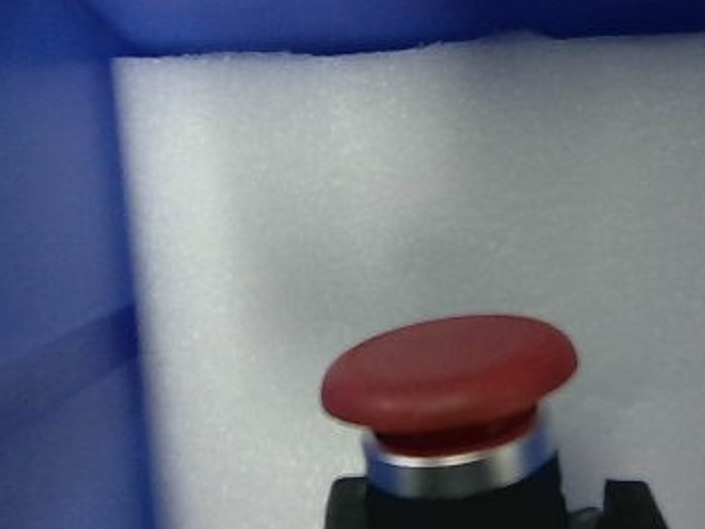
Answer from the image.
> How far is the red button from me, looking through this camera? Roughly is fine.
I'd estimate 14 cm.
> how big is the red button lengthwise
Roughly is fine.
Roughly 4 cm at its longest.
